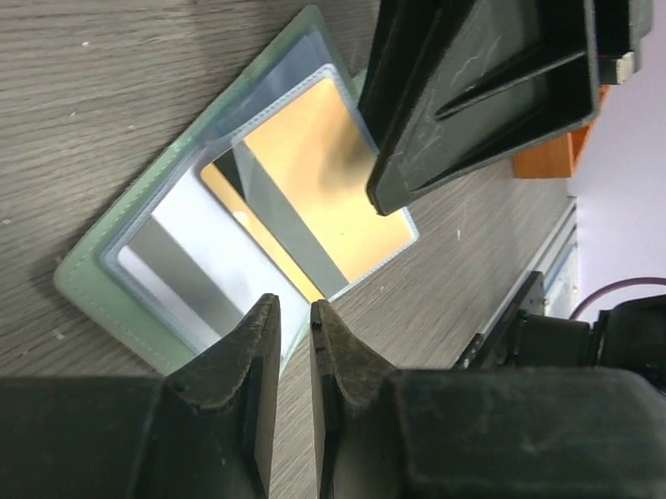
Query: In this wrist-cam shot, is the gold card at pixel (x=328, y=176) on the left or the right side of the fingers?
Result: Right
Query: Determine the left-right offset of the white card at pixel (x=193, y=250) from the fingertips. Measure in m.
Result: Left 0.033 meters
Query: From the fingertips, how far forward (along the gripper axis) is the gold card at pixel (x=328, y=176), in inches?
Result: Around 1.7 inches
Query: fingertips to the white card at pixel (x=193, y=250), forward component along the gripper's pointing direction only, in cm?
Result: Around 1.5 centimeters
